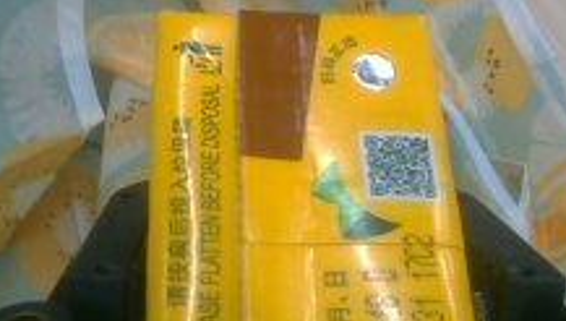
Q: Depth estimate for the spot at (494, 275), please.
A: 8 cm, roughly.
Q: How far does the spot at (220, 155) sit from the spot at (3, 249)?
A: 11 cm
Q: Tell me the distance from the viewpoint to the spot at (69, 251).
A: Around 16 cm.
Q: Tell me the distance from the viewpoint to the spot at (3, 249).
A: Maybe 16 cm.
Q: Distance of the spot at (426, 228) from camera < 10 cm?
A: Yes
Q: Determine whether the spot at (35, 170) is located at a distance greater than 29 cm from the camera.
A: No
